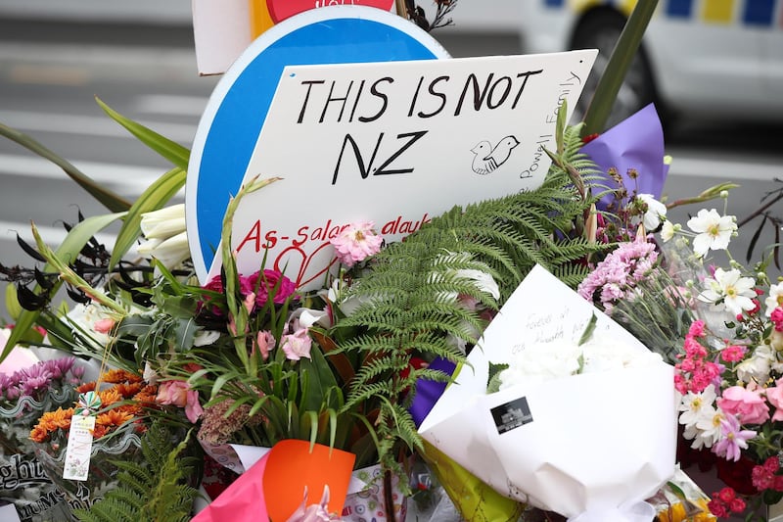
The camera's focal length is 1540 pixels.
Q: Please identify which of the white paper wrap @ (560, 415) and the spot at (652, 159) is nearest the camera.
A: the white paper wrap @ (560, 415)
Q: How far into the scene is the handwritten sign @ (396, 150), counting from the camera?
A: 233 cm
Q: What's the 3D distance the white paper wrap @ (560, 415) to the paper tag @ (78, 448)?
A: 74 cm
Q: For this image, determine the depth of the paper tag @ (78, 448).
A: 230 cm
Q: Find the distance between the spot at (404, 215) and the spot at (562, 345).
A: 39 cm
